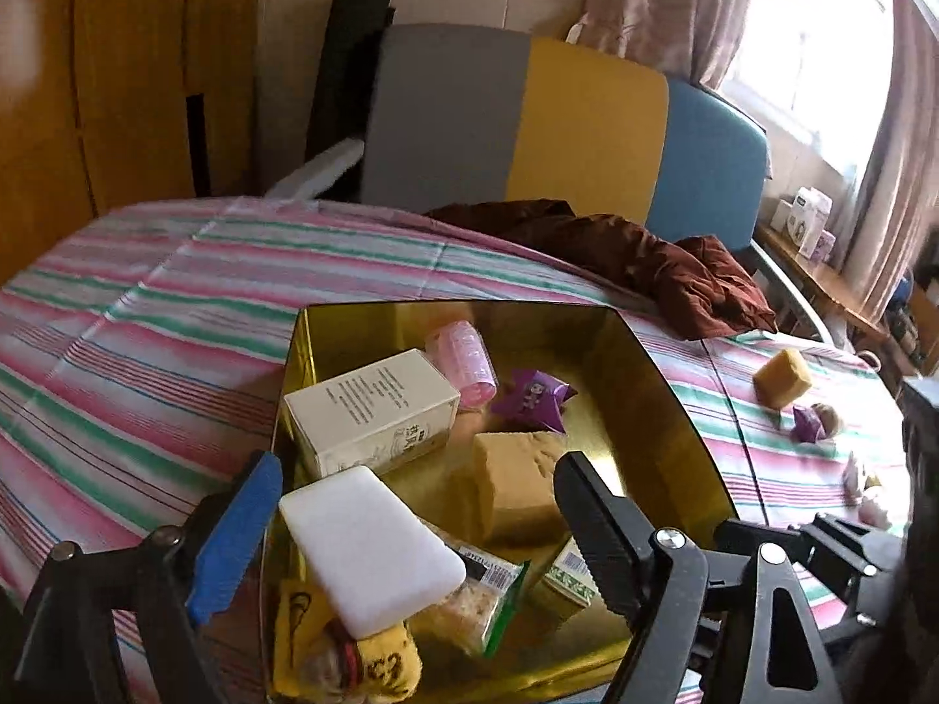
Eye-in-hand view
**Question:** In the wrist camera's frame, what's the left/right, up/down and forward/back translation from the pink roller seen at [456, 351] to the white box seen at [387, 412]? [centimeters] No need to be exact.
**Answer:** 5 left / 3 down / 7 back

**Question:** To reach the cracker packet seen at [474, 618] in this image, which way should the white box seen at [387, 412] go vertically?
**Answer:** down

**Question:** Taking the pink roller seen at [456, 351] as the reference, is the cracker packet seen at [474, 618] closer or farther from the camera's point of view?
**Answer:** closer

